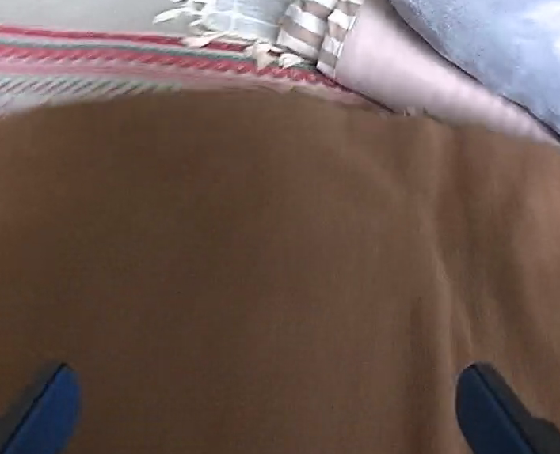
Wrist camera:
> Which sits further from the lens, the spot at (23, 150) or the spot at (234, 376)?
spot at (23, 150)
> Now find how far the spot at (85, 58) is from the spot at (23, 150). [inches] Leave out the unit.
5.3
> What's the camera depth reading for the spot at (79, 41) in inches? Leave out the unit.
13.7
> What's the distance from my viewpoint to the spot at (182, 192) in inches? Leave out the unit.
9.2
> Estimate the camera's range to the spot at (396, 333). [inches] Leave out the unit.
8.8
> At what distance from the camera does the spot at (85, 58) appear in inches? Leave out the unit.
13.2
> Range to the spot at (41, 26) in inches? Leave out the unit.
14.0
